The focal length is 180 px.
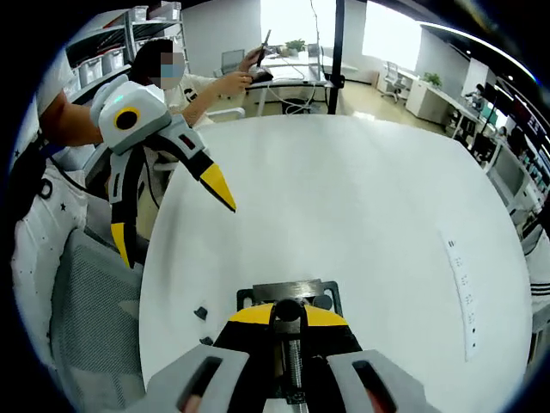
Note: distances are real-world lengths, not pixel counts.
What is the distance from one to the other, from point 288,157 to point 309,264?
24.5 cm

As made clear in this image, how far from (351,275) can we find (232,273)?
17.4 cm

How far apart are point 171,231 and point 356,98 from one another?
11.672 feet

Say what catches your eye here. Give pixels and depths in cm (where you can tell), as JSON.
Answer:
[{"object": "grey rubber stopper", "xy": [323, 302], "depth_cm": 16.9}, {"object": "white power strip", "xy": [461, 292]}]

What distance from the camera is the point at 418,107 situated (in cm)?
227.0

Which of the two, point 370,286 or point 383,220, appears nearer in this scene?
point 370,286

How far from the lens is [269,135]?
0.450 m

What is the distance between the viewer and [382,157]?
402 millimetres

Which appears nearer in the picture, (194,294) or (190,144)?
(190,144)

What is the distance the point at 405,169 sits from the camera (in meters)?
0.381

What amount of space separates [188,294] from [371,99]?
154.00 inches

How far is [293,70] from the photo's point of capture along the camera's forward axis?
1.831 feet

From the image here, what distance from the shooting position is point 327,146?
1.379 feet

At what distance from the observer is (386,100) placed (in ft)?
9.180

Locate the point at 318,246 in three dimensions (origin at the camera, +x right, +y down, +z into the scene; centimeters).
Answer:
(5.3, 4.3, 27.4)

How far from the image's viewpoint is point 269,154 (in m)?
0.401

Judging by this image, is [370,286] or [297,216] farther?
[297,216]

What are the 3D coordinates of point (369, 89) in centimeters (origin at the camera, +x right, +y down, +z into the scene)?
(206.7, -309.9, 318.3)
